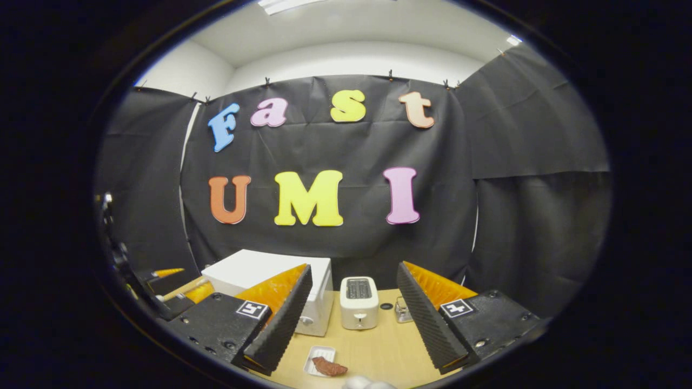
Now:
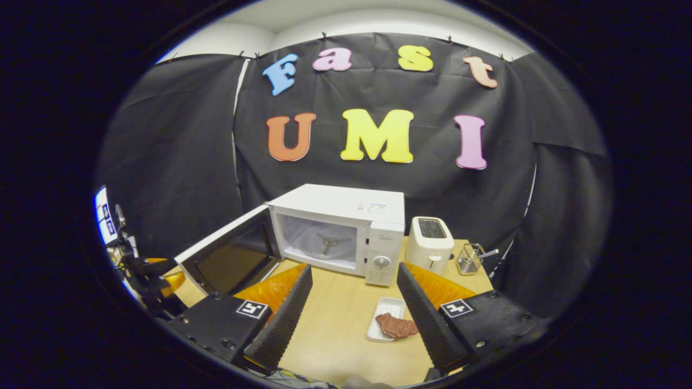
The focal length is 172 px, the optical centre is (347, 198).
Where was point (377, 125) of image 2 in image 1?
[307, 189]
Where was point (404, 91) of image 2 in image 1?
[333, 147]
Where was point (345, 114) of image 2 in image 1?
[277, 178]
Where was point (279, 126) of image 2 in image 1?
[219, 187]
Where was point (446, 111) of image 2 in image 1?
[376, 165]
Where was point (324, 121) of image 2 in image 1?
[258, 185]
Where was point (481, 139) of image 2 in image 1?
[413, 190]
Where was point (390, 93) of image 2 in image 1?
[320, 152]
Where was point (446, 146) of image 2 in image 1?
[375, 204]
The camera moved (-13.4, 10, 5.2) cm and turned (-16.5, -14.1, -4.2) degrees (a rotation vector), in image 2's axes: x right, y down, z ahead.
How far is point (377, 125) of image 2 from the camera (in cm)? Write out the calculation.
Match in image 1: (307, 189)
Lens distortion: too large to triangulate
Depth ≈ 80.1 cm
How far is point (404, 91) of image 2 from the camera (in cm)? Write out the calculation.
Match in image 1: (333, 147)
Lens distortion: too large to triangulate
Depth ≈ 69.9 cm
